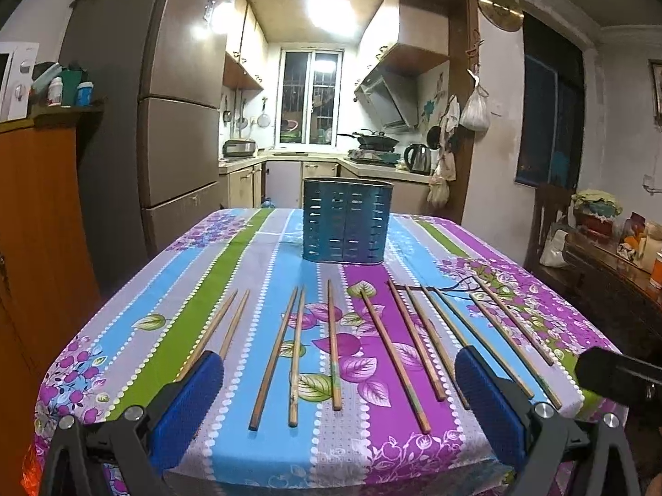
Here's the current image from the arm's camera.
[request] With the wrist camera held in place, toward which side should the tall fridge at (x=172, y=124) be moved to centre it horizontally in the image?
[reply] right
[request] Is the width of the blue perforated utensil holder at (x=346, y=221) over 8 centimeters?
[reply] Yes
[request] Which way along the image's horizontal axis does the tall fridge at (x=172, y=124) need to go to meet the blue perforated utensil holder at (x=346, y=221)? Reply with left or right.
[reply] right
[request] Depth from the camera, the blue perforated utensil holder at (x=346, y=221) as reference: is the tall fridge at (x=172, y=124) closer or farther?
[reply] farther
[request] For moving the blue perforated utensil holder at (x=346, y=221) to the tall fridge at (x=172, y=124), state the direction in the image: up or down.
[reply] up
